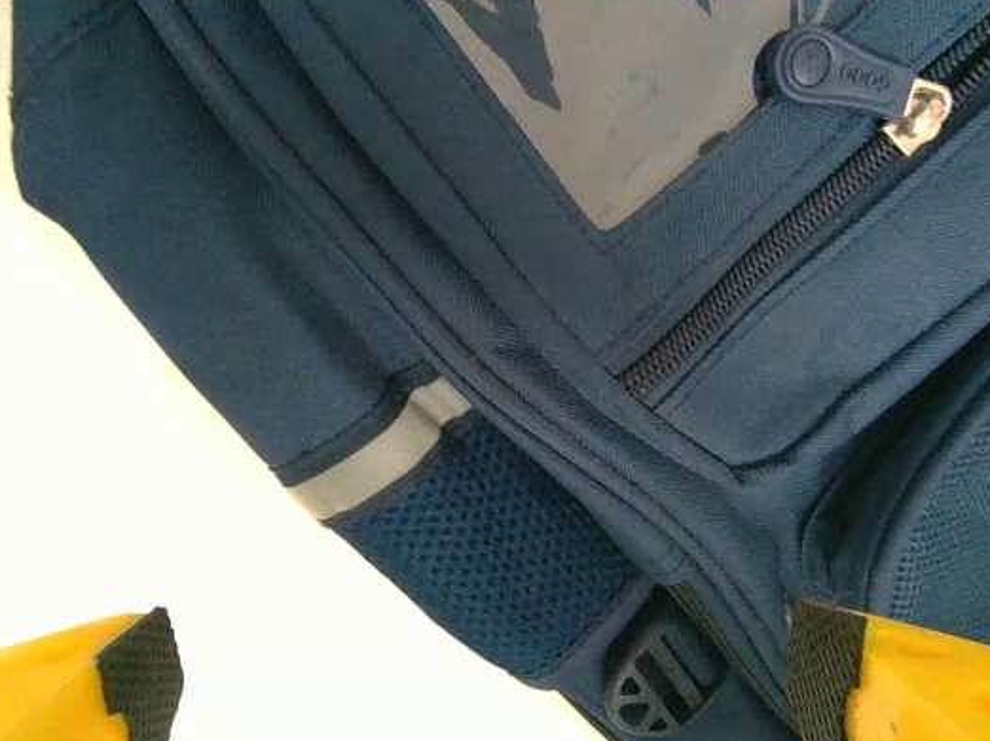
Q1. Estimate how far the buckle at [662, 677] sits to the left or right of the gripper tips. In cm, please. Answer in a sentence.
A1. The TCP must translate sideways to align with the buckle at [662, 677], by 4.6 centimeters to the right.

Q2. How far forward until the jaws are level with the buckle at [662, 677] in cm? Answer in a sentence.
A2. Moving straight along its axis, the tool tip reaches the level of the buckle at [662, 677] after 6.5 centimeters.

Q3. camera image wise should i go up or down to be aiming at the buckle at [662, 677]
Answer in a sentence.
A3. To line up on the buckle at [662, 677], the camera view shows the gripper should go down.

